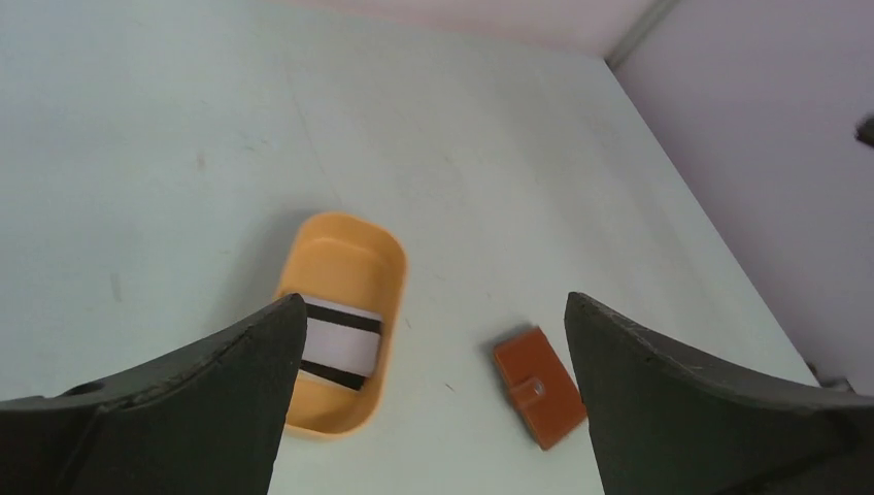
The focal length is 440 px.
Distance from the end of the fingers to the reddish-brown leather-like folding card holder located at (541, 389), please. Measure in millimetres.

323 mm

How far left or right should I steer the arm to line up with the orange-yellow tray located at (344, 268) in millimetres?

left by 88 mm

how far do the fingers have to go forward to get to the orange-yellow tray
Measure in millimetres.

174 mm

